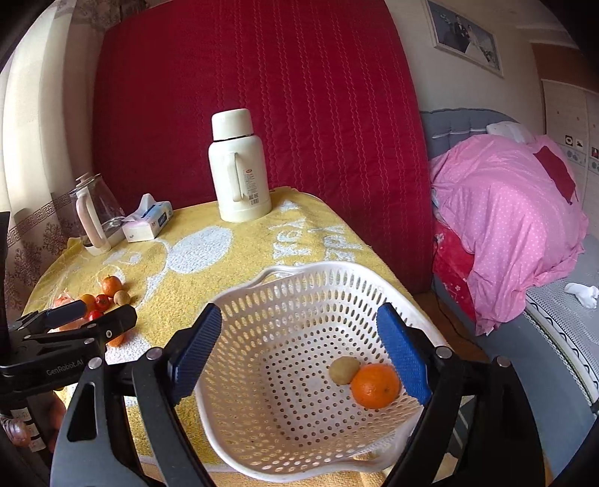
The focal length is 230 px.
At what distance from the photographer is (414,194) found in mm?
1033

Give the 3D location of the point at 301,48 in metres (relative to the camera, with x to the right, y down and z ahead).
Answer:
(0.023, -0.954, 0.807)

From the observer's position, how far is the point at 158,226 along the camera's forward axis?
0.485 m

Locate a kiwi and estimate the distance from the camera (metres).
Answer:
(343,370), 0.171 metres

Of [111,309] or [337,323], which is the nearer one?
[337,323]

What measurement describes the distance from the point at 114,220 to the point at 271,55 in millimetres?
969

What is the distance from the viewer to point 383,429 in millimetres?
103

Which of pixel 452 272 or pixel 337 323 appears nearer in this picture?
pixel 337 323

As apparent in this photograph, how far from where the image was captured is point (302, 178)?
0.978 m

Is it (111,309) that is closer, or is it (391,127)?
(111,309)

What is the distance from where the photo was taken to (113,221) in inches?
18.72

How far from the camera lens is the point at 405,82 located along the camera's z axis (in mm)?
891

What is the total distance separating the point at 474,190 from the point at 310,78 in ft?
3.031

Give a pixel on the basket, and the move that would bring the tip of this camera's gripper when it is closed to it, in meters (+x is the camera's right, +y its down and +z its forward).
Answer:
(300, 285), offset (0.002, 0.001, 0.089)

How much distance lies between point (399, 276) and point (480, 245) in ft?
1.564

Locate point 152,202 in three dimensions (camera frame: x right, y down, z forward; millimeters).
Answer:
(-384, -115, 522)

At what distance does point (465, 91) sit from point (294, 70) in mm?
1417

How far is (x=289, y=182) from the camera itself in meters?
0.978

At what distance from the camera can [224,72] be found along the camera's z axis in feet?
2.644
